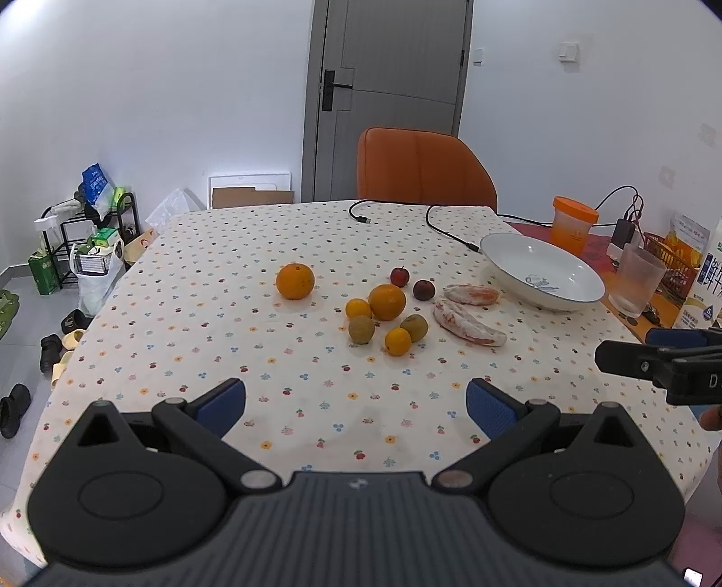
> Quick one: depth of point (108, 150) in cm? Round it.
Relative to the camera, point (108, 150) sits at a depth of 137 cm.
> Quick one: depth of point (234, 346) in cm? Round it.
Relative to the camera, point (234, 346) sits at a depth of 30 cm.
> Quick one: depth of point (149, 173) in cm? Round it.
Relative to the camera, point (149, 173) sits at a depth of 153 cm.
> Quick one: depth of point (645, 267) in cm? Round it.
Relative to the camera, point (645, 267) sits at a depth of 37 cm.
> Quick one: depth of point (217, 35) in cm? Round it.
Relative to the camera, point (217, 35) sits at a depth of 121 cm.
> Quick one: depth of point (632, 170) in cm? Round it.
Relative to the camera, point (632, 170) sits at a depth of 72 cm.
